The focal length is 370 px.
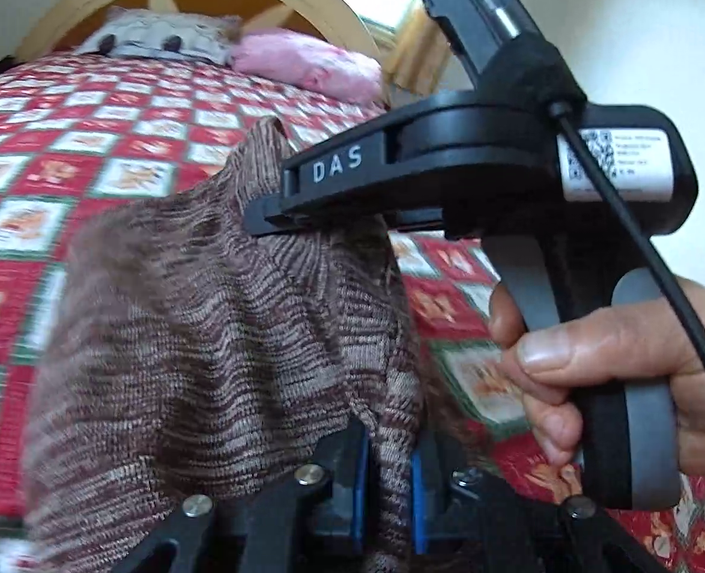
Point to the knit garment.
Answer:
(209,334)

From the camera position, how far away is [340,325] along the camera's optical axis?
138 mm

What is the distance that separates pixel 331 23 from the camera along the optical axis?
1358 mm

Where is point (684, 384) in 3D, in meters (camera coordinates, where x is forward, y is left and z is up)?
(0.076, -0.102, -0.029)

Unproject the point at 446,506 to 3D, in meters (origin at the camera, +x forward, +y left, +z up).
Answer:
(0.067, -0.020, -0.048)

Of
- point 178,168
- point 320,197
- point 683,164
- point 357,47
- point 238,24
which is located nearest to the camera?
point 683,164

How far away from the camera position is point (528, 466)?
19.7 cm

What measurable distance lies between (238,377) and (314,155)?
76mm

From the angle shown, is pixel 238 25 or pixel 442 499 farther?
pixel 238 25

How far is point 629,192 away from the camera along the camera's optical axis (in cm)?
7.7

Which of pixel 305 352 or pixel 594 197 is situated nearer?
pixel 594 197

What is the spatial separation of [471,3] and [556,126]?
0.208ft

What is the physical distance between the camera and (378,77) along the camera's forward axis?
4.100 feet

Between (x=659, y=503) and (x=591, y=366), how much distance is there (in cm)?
6.5

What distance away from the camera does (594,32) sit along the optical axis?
120.8 cm

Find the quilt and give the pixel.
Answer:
[11, 238]

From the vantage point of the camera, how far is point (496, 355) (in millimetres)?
296

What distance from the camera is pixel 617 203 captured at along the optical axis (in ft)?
0.24

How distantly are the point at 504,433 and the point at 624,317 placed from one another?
15.8 centimetres
